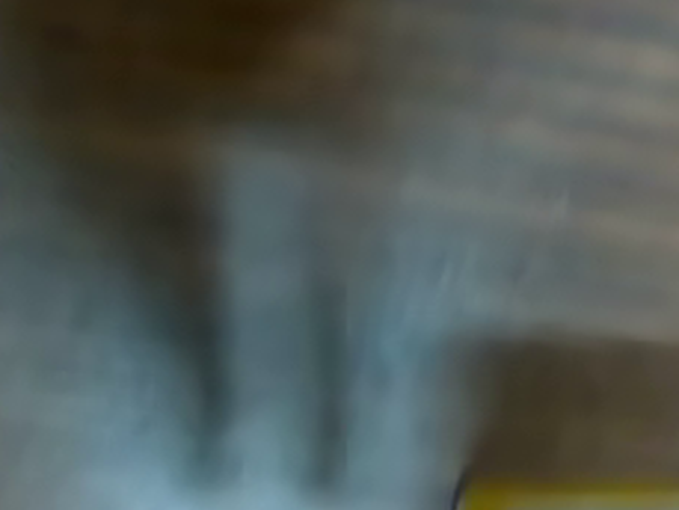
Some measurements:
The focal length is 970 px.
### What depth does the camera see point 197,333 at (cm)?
8.9 cm

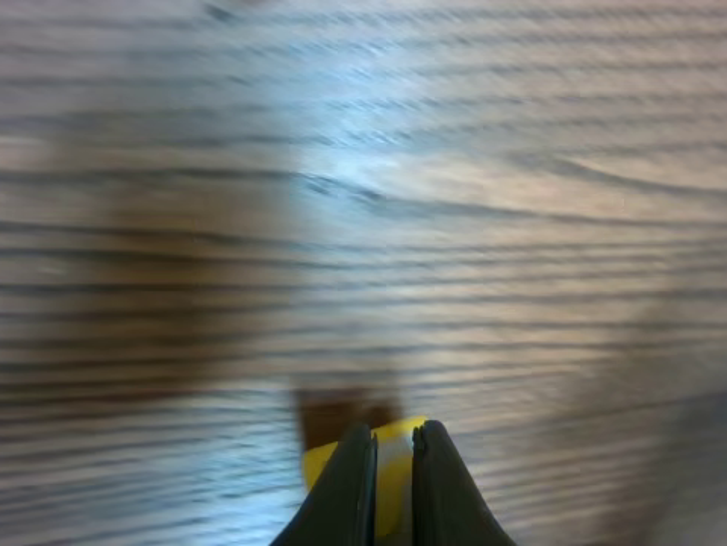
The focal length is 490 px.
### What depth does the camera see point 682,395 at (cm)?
14.9 cm

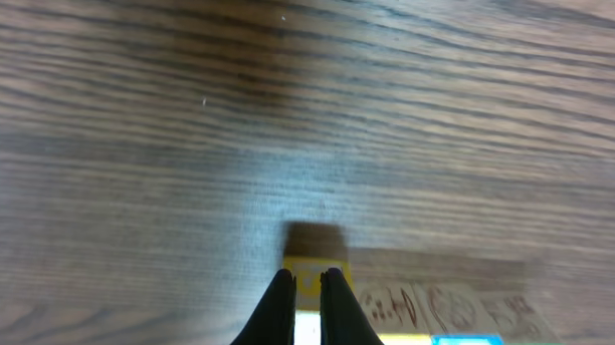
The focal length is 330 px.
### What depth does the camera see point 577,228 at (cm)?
14.6 cm

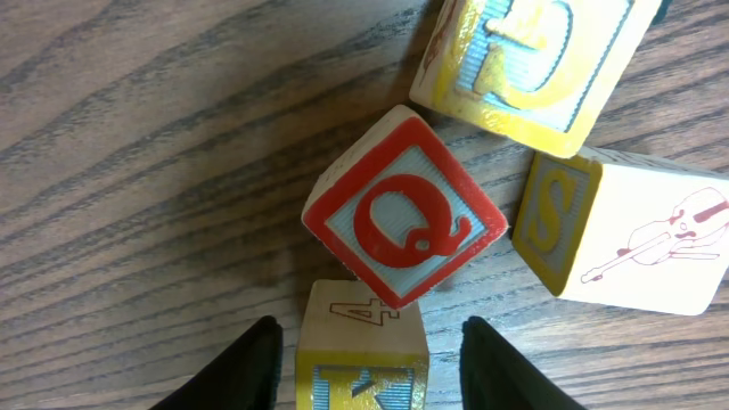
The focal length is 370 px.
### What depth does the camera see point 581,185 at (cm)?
7.3 cm

